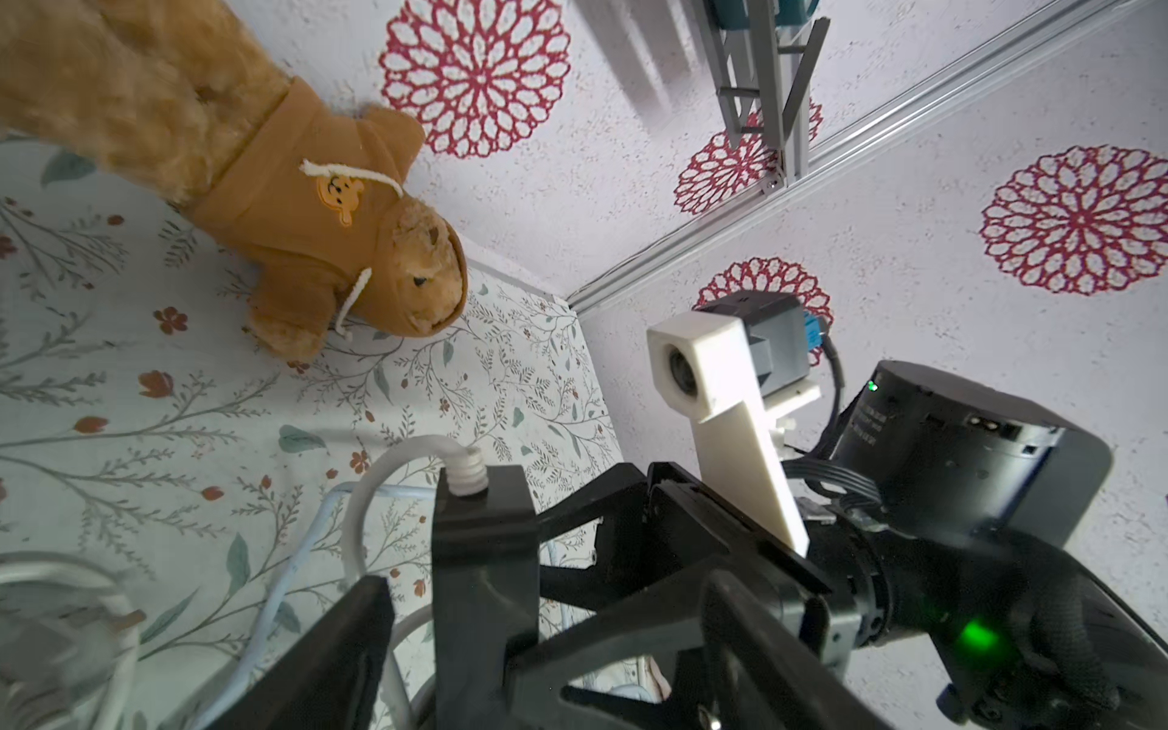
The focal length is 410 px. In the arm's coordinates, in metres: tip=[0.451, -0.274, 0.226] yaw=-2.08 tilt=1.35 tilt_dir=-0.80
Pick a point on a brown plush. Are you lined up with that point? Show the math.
Brown plush: at (143, 82)
Going straight down, the gripper lands at: (461, 615)
Offset right in the image ≈ -0.155 m
Offset up in the image ≈ 0.194 m
Image right, in the arm's axes = (cos(yaw), sin(yaw)) = (cos(-2.08), sin(-2.08)) = (-0.487, -0.873)
Image up, in the arm's axes = (-sin(yaw), cos(yaw)) = (0.873, -0.487)
Move = offset right · image right + offset up · image up = -0.155 · (-0.487, -0.873) + 0.194 · (0.873, -0.487) = (0.245, 0.041) m
Target = tip + move = (0.451, -0.274) + (0.245, 0.041) = (0.696, -0.233) m
Distance to move = √(0.245² + 0.041²) = 0.248 m
Lined up (within 0.02 m)? 0.248 ≥ 0.02, so no
